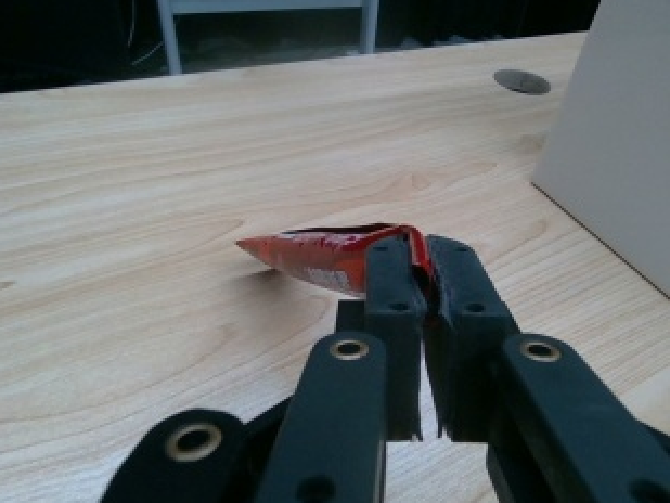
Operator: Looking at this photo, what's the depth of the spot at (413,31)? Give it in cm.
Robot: Approx. 211.8 centimetres
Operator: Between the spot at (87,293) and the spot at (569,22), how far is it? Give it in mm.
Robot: Approx. 2344 millimetres
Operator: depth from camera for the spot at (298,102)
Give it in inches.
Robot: Approx. 13.2 inches
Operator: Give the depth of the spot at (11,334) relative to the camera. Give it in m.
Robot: Approx. 0.186 metres
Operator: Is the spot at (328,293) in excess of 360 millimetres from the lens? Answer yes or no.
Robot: No
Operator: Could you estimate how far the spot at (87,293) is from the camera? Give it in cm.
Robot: Approx. 20.2 centimetres
